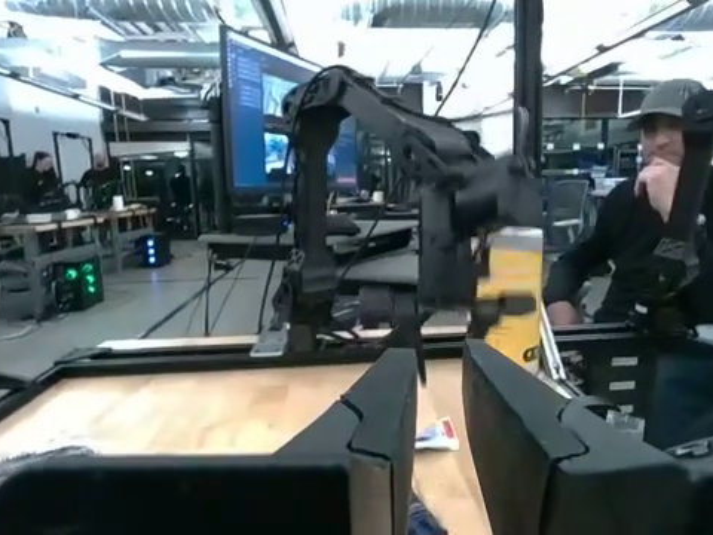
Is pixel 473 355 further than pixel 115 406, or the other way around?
pixel 115 406

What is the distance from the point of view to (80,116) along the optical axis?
545.4 cm

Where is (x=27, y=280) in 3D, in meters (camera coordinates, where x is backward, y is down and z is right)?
(-4.287, 0.109, -2.799)

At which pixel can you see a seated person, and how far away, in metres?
(608, 241), 1.361 metres

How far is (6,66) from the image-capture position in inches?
203.43

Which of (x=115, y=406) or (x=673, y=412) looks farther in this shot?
(x=673, y=412)

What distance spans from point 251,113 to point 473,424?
1.31 metres

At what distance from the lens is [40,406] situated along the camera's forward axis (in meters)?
0.65

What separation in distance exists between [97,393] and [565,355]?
708 millimetres

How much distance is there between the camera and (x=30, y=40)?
5.20 metres

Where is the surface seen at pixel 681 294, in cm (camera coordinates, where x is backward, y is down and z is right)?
(-77.2, 4.7, 55.1)

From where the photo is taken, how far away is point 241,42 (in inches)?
49.69

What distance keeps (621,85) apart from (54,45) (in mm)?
6016

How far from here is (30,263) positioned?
14.036 feet

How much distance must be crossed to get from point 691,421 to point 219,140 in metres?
1.41

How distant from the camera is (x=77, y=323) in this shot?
402.2 centimetres

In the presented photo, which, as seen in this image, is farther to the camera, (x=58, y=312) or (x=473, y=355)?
(x=58, y=312)

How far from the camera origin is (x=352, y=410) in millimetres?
71
